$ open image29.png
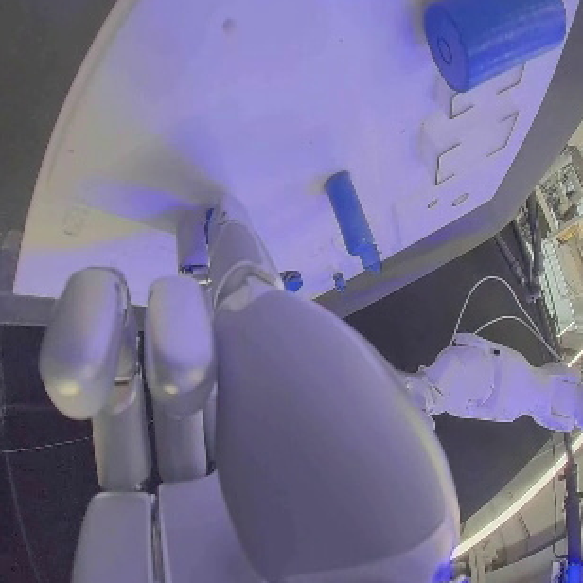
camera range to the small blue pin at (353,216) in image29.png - 13.5 cm
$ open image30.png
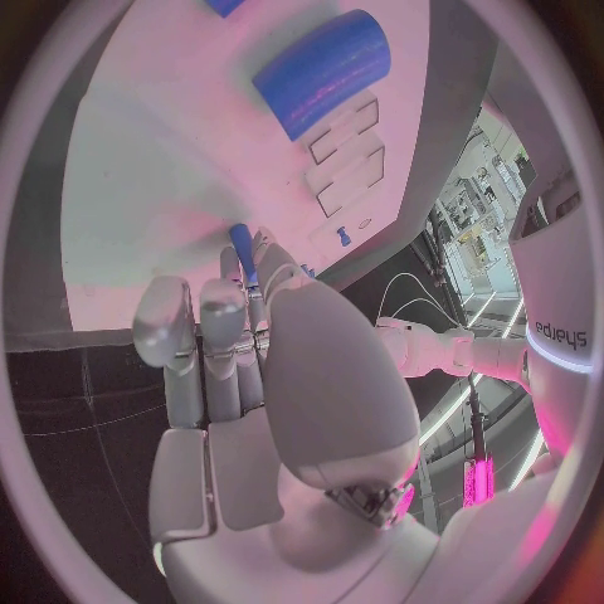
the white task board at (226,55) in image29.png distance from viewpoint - 7.8 cm
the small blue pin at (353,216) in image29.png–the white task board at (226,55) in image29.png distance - 9.0 cm
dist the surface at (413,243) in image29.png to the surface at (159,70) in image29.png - 37.7 cm
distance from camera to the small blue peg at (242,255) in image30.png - 12.4 cm
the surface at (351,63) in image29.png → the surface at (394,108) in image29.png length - 4.4 cm
